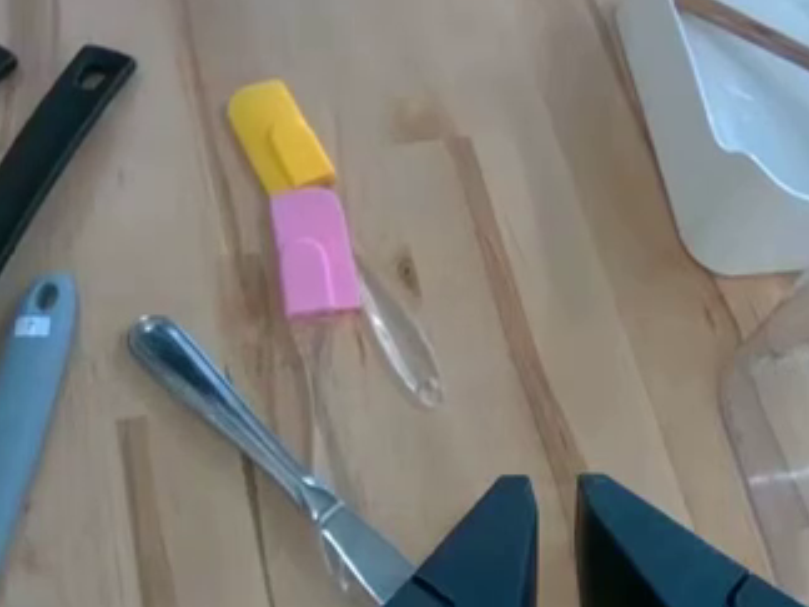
Query: If the gripper were to line up with the metal utensil at (258, 445), would it shift left or right?
Result: Left
Query: Is the gripper going to be short of the metal utensil at (258, 445) even after moving 40 cm in the direction it points?
Result: No
